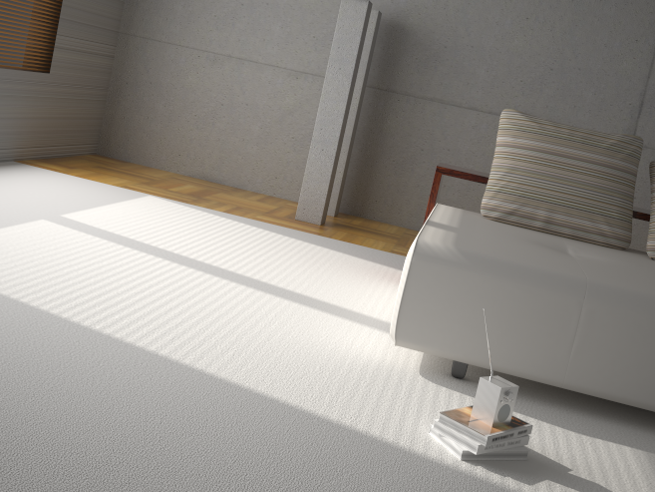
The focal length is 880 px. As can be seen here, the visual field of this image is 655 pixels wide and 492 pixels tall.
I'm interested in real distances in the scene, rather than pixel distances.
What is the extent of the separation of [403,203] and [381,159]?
16.3 inches

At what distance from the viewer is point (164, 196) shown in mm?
6391

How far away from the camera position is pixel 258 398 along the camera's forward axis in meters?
2.87

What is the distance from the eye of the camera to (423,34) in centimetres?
717

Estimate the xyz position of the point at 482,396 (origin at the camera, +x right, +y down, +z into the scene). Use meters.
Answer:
(0.49, 0.47, 2.81)

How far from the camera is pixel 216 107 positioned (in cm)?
757

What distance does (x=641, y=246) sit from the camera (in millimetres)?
7099

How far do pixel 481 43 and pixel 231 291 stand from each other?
390 centimetres

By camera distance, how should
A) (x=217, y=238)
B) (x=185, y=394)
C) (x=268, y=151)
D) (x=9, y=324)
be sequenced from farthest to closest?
(x=268, y=151)
(x=217, y=238)
(x=9, y=324)
(x=185, y=394)

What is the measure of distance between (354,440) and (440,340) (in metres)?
0.84

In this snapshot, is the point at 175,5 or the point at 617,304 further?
the point at 175,5

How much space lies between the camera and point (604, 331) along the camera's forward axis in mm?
3319

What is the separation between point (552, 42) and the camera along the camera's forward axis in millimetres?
6995

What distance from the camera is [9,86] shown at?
6155 mm

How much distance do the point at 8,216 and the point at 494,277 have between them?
268 cm

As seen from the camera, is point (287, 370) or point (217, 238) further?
point (217, 238)

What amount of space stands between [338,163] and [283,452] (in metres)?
4.74

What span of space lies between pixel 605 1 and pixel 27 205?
466 cm

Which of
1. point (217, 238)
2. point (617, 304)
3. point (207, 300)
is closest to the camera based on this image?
point (617, 304)

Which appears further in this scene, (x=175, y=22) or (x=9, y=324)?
(x=175, y=22)

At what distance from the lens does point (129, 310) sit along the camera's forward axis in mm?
3504

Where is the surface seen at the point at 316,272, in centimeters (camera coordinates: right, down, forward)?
(-6, 15, 492)

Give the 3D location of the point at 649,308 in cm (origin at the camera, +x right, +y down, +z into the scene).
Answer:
(121, 23, 329)
